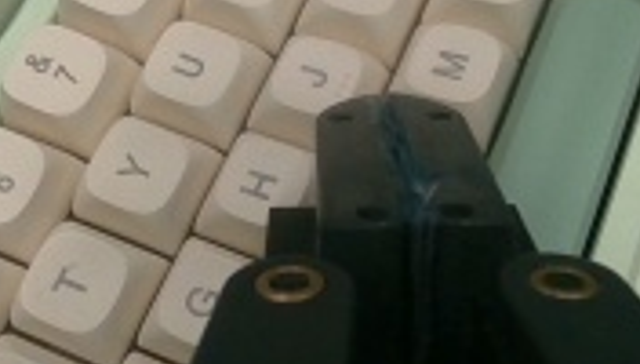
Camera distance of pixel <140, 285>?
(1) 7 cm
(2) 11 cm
2

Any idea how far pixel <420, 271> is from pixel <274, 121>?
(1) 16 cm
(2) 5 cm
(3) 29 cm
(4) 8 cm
2

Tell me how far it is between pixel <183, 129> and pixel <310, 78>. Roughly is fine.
2 cm

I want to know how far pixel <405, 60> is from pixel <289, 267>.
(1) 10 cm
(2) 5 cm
2

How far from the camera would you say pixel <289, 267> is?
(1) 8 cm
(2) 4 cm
1

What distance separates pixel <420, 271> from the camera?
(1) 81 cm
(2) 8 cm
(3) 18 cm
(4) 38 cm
2

